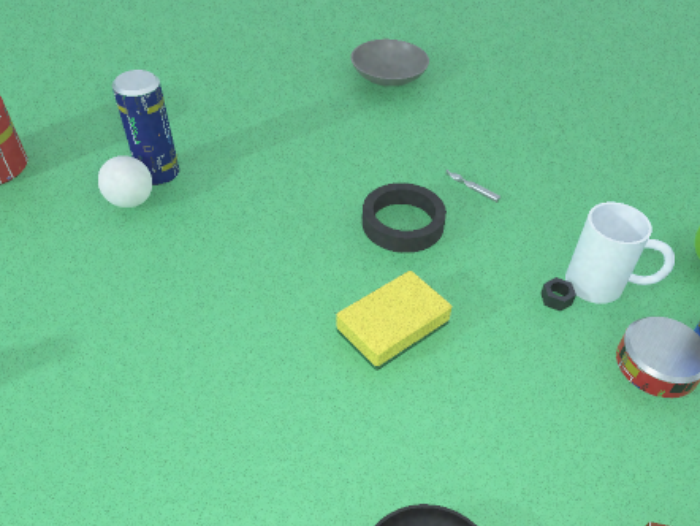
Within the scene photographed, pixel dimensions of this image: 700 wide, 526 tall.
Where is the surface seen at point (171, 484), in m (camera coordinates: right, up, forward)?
(-0.156, -0.194, 0.569)

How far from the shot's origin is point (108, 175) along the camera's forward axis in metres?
0.782

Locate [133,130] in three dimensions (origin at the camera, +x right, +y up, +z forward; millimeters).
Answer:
(-254, 155, 795)

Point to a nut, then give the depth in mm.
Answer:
(561, 289), 729 mm

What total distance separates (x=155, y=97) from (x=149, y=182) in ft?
0.328

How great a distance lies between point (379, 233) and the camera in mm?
771

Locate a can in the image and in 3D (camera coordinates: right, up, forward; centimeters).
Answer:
[146,124], at (-23.7, 16.1, 78.9)

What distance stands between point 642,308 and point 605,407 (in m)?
0.152

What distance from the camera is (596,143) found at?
0.943 metres

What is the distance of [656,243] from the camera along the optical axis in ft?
2.228

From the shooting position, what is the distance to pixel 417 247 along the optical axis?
0.774 meters

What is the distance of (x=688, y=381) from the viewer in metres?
0.613

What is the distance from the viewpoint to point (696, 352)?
0.634 meters

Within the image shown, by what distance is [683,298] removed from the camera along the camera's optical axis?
73.2 cm
